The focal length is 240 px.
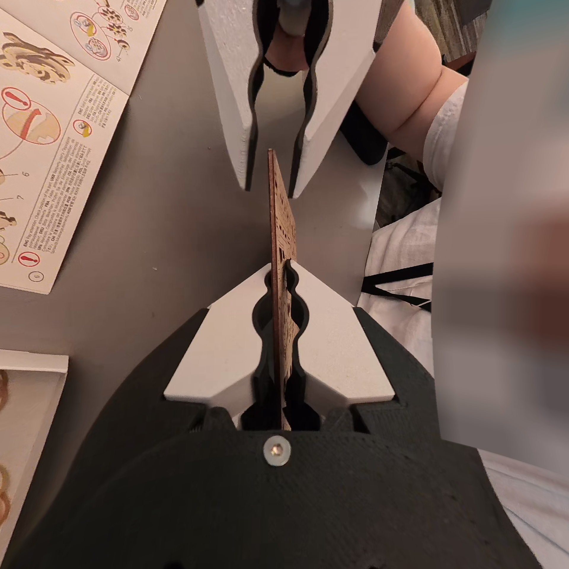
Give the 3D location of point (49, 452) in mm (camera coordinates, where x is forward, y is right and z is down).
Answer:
(151, -149, 106)

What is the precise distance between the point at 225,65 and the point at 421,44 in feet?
1.047

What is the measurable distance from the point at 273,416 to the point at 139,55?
25.9 cm

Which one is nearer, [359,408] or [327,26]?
[359,408]

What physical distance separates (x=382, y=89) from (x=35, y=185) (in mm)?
364

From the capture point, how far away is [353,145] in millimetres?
355

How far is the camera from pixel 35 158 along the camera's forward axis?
135mm

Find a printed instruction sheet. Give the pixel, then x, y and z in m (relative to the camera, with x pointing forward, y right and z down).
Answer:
(61, 123), at (0.139, -0.130, -0.094)

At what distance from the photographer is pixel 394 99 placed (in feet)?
1.015

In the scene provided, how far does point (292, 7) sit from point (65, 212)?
0.575ft

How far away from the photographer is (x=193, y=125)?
0.670 ft

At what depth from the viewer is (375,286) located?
1.218ft

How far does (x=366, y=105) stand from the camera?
324mm

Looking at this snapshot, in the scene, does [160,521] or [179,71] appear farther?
[179,71]

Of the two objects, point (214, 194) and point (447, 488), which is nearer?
point (447, 488)

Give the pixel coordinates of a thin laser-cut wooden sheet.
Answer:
(281, 215)

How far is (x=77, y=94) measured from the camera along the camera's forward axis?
144mm

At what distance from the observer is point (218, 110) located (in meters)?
0.218

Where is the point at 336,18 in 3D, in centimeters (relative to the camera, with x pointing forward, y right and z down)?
(9.2, 2.0, -10.2)
